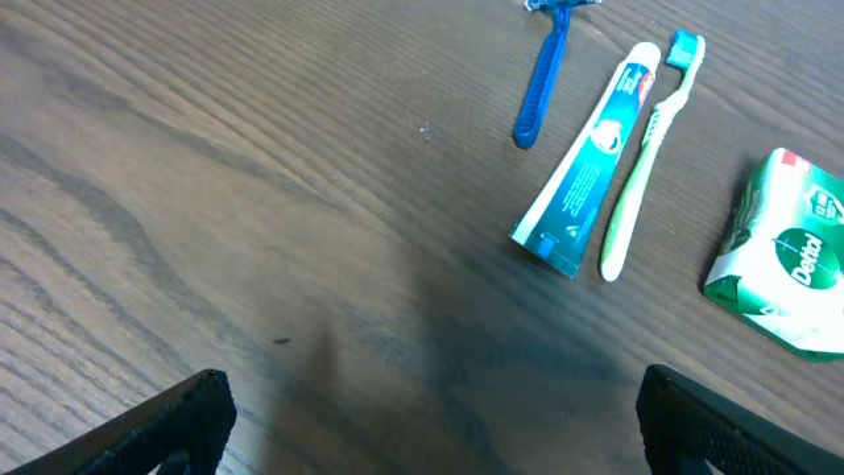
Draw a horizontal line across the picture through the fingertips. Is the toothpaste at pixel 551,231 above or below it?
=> above
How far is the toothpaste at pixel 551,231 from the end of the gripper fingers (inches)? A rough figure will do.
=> roughly 5 in
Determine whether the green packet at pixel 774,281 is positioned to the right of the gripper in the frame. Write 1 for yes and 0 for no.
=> 1
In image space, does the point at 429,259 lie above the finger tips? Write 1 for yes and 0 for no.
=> 1
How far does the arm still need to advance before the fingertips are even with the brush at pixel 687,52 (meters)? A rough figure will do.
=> roughly 0.21 m
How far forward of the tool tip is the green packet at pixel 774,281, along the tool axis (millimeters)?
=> roughly 78 mm
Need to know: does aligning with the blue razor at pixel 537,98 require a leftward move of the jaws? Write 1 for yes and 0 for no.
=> 0
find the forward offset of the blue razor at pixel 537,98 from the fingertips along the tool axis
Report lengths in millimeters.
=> roughly 165 mm
